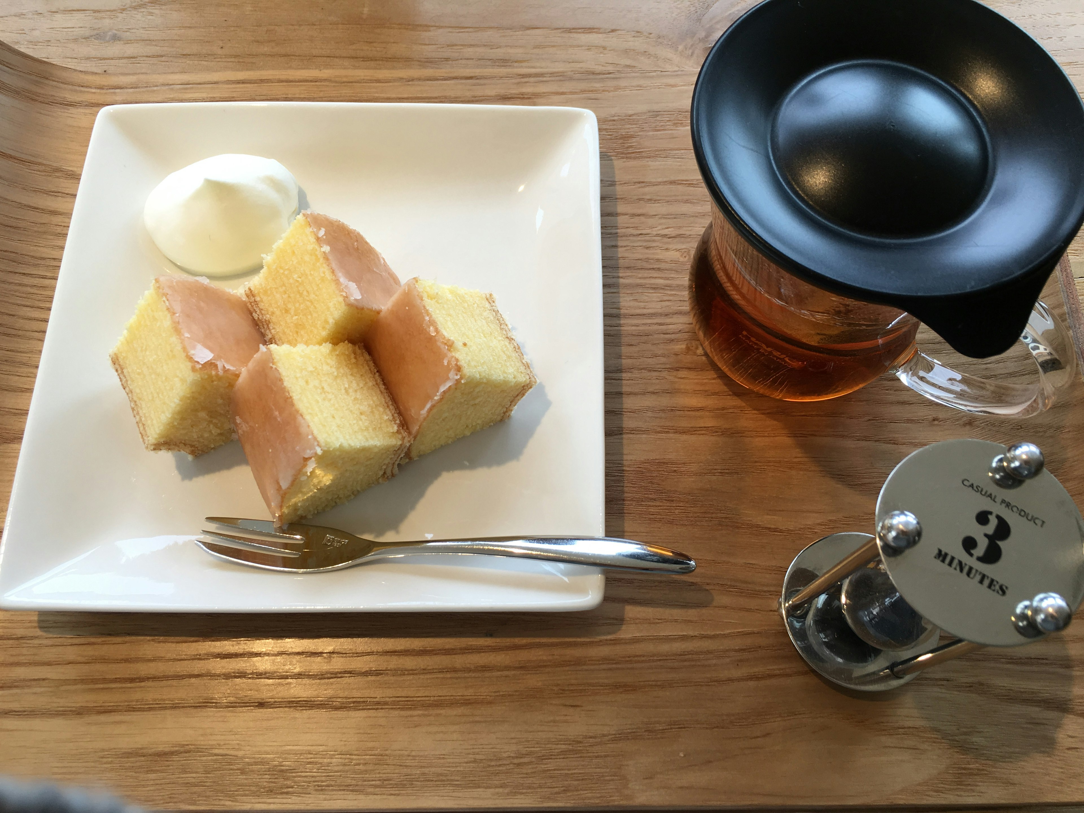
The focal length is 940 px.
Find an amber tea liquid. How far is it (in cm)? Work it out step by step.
Pixel: (787, 325)
Endpoints: (690, 280), (891, 369)
Size in pixels = sqrt((891 - 690)^2 + (369 - 280)^2) = 220 px
Real size: about 6.3 cm
Distance from the camera = focal length * real size / size in pixels = 940 * 6.3 / 220 = 26.9 cm
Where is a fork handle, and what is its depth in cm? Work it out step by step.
Pixel: (558, 550)
Endpoints: (376, 550), (695, 563)
Size in pixels = sqrt((695 - 376)^2 + (563 - 550)^2) = 319 px
Real size: about 8.8 cm
Distance from the camera = focal length * real size / size in pixels = 940 * 8.8 / 319 = 25.9 cm
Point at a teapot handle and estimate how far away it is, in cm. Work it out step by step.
Pixel: (998, 390)
Endpoints: (912, 388), (1074, 358)
Size in pixels = sqrt((1074 - 912)^2 + (388 - 358)^2) = 165 px
Real size: about 4.8 cm
Distance from the camera = focal length * real size / size in pixels = 940 * 4.8 / 165 = 27.3 cm
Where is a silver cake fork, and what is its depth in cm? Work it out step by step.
Pixel: (352, 552)
Endpoints: (196, 543), (695, 565)
Size in pixels = sqrt((695 - 196)^2 + (565 - 543)^2) = 499 px
Real size: about 14.3 cm
Distance from the camera = focal length * real size / size in pixels = 940 * 14.3 / 499 = 26.9 cm
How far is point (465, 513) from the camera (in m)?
0.28
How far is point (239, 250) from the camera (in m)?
0.32
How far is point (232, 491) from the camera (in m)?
0.28
